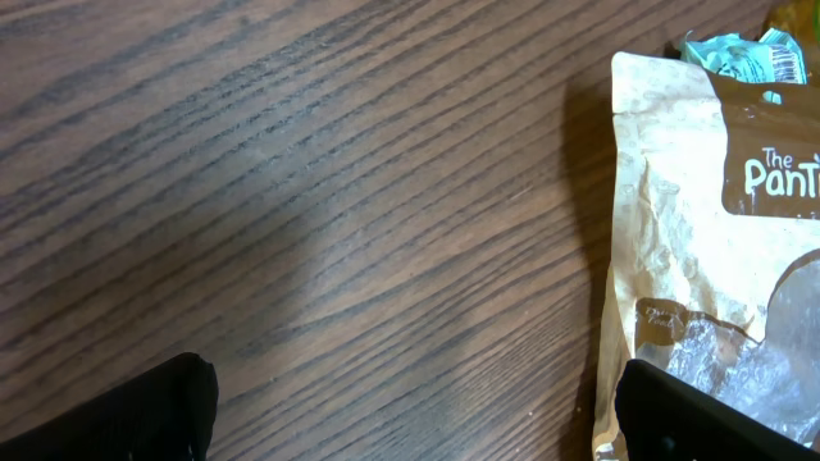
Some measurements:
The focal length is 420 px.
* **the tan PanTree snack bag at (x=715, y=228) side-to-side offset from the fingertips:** right: 0.119 m
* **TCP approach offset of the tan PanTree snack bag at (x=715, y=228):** 0.074 m
